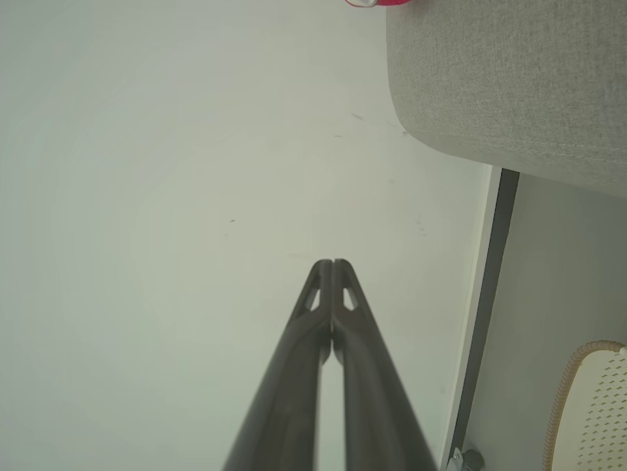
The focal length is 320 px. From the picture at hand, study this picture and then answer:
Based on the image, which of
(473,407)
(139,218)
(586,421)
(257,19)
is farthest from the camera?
(473,407)

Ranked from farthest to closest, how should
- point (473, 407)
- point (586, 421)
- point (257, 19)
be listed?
1. point (473, 407)
2. point (257, 19)
3. point (586, 421)

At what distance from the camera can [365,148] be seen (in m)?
0.59

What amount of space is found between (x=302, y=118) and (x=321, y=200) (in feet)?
0.49

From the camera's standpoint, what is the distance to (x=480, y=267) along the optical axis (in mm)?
685

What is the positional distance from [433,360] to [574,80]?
765 mm

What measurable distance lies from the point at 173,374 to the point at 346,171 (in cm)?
59.7

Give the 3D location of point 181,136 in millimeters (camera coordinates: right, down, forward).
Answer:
(-225, -168, 572)

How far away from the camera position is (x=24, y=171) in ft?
1.89

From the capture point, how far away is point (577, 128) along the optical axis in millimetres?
153

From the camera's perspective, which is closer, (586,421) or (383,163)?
(586,421)

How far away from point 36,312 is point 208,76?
579 millimetres

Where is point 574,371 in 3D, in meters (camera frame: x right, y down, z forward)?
(0.329, 0.171, 0.352)

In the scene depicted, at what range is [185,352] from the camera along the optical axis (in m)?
0.71

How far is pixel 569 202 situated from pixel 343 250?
0.42 meters

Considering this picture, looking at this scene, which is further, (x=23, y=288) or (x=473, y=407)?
(x=473, y=407)

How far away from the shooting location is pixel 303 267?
2.176 feet

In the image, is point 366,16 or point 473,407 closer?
point 366,16

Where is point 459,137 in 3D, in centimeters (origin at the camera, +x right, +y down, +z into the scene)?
(12.9, -8.8, 27.7)

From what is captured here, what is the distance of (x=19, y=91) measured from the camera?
1.762ft

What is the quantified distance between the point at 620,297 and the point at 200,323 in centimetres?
76.0

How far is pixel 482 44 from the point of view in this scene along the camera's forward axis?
19.8 centimetres

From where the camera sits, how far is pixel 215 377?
0.74 m
